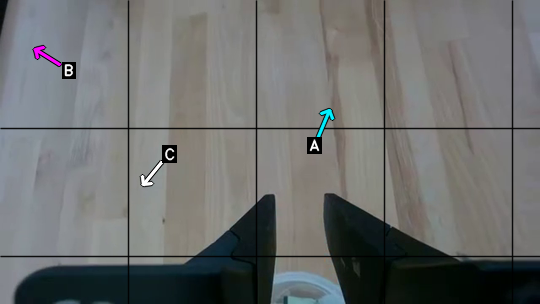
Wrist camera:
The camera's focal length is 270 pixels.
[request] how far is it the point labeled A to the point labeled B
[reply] 43.9cm
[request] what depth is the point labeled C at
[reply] 31.1cm
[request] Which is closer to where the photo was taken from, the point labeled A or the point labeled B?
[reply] The point labeled A
